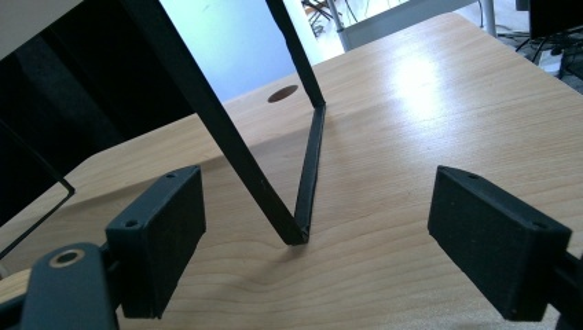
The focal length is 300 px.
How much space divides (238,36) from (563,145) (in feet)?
5.85

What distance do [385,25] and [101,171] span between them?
165.5cm

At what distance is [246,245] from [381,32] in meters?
1.80

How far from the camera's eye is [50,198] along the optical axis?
0.55m

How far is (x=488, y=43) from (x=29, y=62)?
1.72 meters

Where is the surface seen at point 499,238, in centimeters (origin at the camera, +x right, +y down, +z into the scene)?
(4.7, 1.7, 6.6)

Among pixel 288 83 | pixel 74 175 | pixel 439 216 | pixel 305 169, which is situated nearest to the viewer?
pixel 439 216

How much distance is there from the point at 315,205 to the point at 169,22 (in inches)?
5.47

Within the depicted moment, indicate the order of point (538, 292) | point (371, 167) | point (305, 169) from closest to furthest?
point (538, 292) → point (371, 167) → point (305, 169)

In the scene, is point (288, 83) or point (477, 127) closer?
point (477, 127)

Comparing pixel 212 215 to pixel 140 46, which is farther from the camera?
pixel 140 46

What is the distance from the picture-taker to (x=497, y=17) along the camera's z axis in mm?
1748

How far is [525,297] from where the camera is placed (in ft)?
0.20

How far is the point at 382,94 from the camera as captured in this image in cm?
30.0

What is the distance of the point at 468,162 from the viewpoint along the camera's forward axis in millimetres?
177

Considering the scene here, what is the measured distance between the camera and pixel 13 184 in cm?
115.6

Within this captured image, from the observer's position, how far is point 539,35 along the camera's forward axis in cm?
105.0

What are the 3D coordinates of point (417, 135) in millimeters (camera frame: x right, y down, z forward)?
(93, -21, 220)

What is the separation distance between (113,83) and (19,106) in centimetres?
38.8

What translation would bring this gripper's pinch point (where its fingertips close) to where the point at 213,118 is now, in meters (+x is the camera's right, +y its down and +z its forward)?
(-0.043, -0.027, 0.021)

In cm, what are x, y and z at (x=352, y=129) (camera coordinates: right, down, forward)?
(5.5, -3.1, 26.7)

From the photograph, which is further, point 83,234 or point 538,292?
point 83,234

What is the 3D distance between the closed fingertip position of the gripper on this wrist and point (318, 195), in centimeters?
10.2

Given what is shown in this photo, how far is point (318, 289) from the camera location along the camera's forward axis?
0.15 m

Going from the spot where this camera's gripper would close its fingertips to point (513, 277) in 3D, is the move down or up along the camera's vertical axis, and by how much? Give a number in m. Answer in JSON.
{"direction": "down", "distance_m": 0.017}

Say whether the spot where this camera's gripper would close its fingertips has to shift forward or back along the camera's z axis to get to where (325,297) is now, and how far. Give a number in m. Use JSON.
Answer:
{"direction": "forward", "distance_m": 0.034}

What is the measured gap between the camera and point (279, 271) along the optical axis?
0.566 feet
